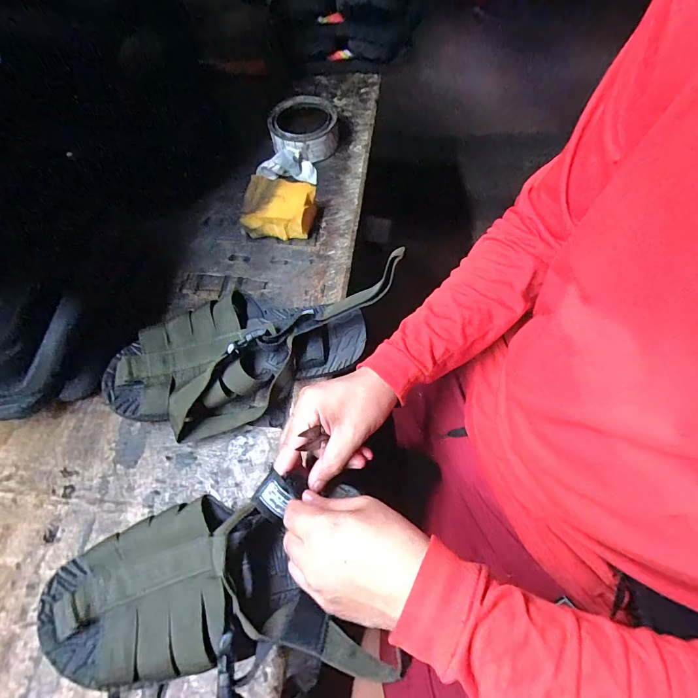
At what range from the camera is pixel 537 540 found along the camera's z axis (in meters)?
0.354

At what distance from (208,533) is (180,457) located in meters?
0.113

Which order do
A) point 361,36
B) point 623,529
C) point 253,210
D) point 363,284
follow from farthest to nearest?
point 363,284
point 361,36
point 253,210
point 623,529

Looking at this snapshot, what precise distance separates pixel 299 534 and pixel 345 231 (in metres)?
0.393

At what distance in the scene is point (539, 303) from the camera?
35.1cm

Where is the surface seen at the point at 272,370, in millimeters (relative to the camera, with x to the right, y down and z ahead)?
(-83, 24, 404)

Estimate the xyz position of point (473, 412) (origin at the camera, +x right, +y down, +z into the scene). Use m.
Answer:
(0.139, 0.071, 0.414)

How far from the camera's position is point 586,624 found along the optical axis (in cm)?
21.9

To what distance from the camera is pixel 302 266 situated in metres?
0.494

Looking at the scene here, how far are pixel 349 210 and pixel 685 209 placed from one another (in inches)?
15.60

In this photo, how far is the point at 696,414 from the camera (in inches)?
8.12

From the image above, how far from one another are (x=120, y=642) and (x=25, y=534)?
15.9 cm

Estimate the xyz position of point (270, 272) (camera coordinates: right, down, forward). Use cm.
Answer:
(-10.5, -10.2, 49.3)

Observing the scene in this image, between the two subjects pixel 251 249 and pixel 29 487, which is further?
pixel 251 249

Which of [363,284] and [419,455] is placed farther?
[363,284]

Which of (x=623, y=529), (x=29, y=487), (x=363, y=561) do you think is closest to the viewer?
(x=363, y=561)

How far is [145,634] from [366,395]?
10.27 inches

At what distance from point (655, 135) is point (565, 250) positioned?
10.1 cm

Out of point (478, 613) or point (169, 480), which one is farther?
point (169, 480)

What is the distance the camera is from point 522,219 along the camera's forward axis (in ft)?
1.170

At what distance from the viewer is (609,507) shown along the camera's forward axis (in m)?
0.272

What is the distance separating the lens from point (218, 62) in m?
0.676

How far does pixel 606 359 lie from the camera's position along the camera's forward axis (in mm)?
265
